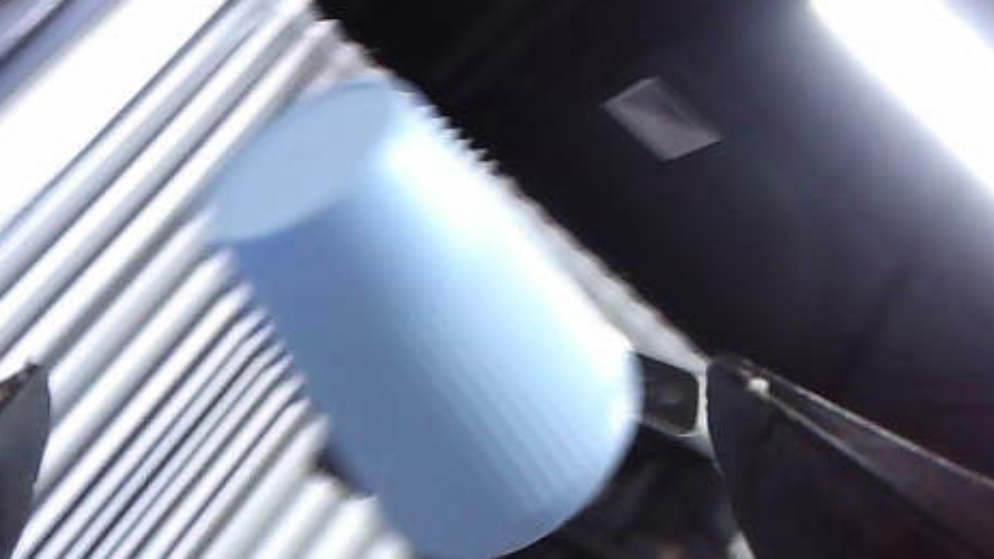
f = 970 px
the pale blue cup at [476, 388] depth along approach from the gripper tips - 85 mm
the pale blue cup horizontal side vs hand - right
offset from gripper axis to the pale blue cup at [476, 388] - 23 mm right, then 52 mm down
